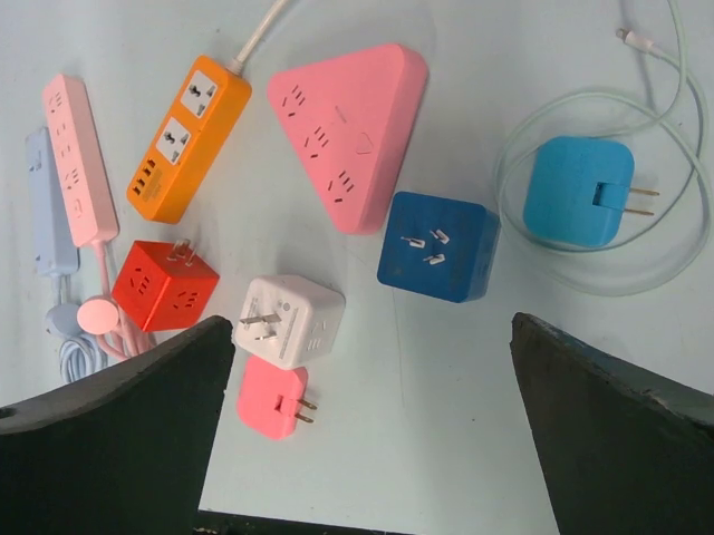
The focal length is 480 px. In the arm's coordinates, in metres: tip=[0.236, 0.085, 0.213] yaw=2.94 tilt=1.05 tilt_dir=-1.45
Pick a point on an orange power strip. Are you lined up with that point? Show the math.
Orange power strip: at (212, 99)
Going straight down, the gripper lands at: (515, 314)
Error right in the picture: about -0.248 m
Error up in the picture: about 0.187 m
Picture right, in the arm's axes = (cos(yaw), sin(yaw)) = (cos(2.94), sin(2.94)) = (-0.980, 0.200)
Picture up, in the arm's axes = (-sin(yaw), cos(yaw)) = (-0.200, -0.980)
Move = error right * picture right + error up * picture up = -0.248 * (-0.980, 0.200) + 0.187 * (-0.200, -0.980) = (0.206, -0.233) m
Goal = tip + move = (0.236, 0.085) + (0.206, -0.233) = (0.442, -0.148) m
Length of the move = sqrt(0.206^2 + (-0.233)^2) = 0.311 m
Lined up (within 0.02 m)? 0.311 >= 0.02, so no
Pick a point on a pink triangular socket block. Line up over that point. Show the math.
Pink triangular socket block: at (346, 99)
Going straight down, the gripper lands at: (515, 314)
Error right in the picture: about -0.105 m
Error up in the picture: about 0.154 m
Picture right, in the arm's axes = (cos(yaw), sin(yaw)) = (cos(2.94), sin(2.94)) = (-0.980, 0.200)
Picture up, in the arm's axes = (-sin(yaw), cos(yaw)) = (-0.200, -0.980)
Move = error right * picture right + error up * picture up = -0.105 * (-0.980, 0.200) + 0.154 * (-0.200, -0.980) = (0.072, -0.172) m
Goal = tip + move = (0.236, 0.085) + (0.072, -0.172) = (0.308, -0.087) m
Length of the move = sqrt(0.072^2 + (-0.172)^2) = 0.186 m
Already lined up (within 0.02 m)? 0.186 >= 0.02, so no
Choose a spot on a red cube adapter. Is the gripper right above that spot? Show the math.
Red cube adapter: at (165, 283)
Going straight down, the gripper lands at: (515, 314)
Error right in the picture: about -0.271 m
Error up in the picture: about 0.024 m
Picture right, in the arm's axes = (cos(yaw), sin(yaw)) = (cos(2.94), sin(2.94)) = (-0.980, 0.200)
Picture up, in the arm's axes = (-sin(yaw), cos(yaw)) = (-0.200, -0.980)
Move = error right * picture right + error up * picture up = -0.271 * (-0.980, 0.200) + 0.024 * (-0.200, -0.980) = (0.261, -0.078) m
Goal = tip + move = (0.236, 0.085) + (0.261, -0.078) = (0.497, 0.007) m
Length of the move = sqrt(0.261^2 + (-0.078)^2) = 0.272 m
Lined up (within 0.02 m)? 0.272 >= 0.02, so no
